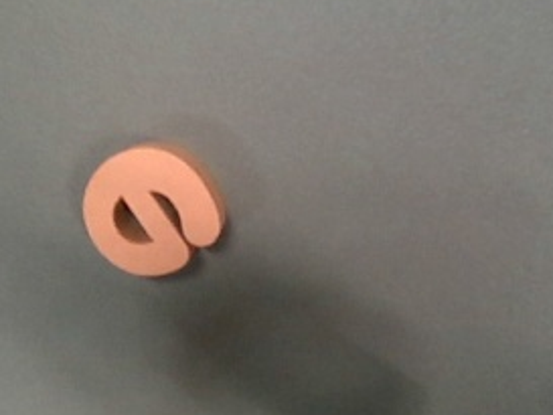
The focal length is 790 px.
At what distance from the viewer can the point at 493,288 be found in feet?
0.52

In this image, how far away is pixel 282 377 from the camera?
6.59 inches

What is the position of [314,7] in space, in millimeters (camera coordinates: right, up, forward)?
(8, 39, 150)

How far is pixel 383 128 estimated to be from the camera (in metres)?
0.15

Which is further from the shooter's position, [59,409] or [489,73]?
[59,409]

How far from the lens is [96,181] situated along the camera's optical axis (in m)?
0.15

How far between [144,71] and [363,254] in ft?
0.19

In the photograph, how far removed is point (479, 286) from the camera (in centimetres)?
15.9

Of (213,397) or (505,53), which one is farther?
(213,397)

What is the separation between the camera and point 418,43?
15.0 centimetres

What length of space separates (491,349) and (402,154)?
0.04 metres

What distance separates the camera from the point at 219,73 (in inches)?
6.11

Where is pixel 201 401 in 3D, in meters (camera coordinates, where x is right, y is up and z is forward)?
(-0.016, -0.042, 0.171)

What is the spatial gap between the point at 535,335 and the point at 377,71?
2.48 inches

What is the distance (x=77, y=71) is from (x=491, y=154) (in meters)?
0.08

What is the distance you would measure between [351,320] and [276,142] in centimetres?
4.0

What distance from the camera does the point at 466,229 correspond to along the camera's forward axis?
0.16 m

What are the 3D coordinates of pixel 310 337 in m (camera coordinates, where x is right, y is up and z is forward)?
(0.007, -0.027, 0.165)

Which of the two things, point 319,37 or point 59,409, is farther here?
point 59,409

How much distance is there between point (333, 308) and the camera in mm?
163
